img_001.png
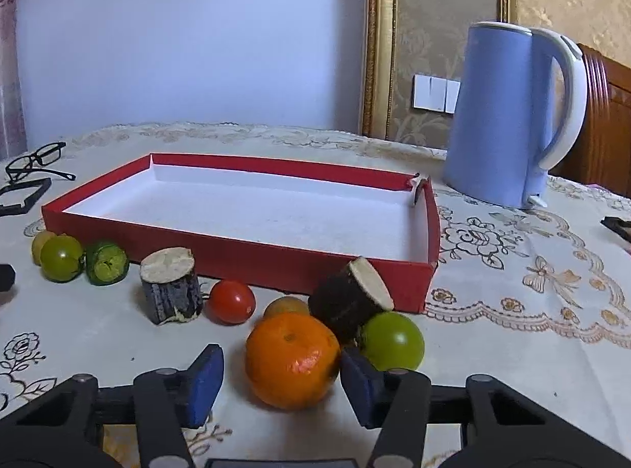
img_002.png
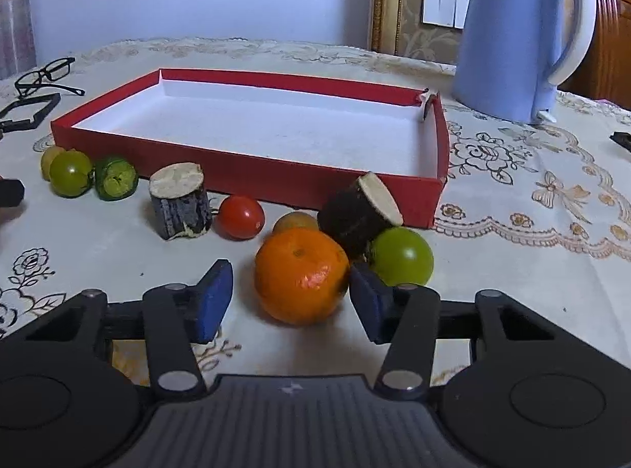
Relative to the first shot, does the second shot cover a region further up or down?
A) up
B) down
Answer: B)
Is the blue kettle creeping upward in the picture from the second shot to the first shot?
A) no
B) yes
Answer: A)
